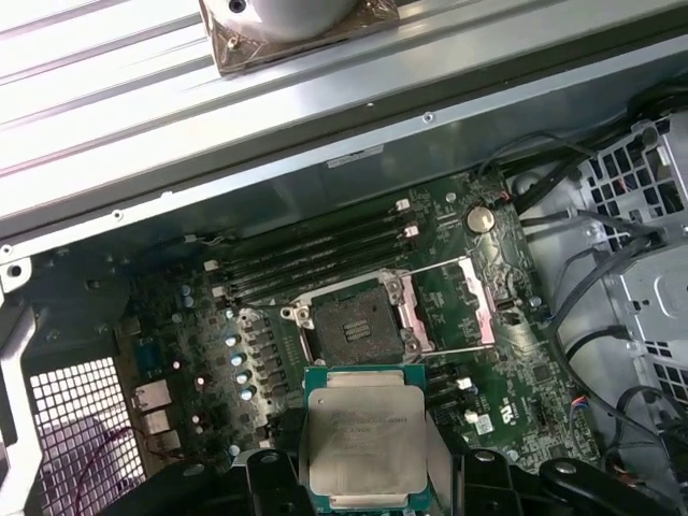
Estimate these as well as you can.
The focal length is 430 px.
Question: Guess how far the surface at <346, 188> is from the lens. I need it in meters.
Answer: 0.281 meters

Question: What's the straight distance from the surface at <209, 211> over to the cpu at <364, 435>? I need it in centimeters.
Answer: 15.5 centimeters

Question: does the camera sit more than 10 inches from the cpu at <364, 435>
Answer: No

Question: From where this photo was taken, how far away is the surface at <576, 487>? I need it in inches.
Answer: 3.9 inches

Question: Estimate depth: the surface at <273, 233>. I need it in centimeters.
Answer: 32.8 centimeters

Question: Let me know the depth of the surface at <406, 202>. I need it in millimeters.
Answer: 310 millimeters

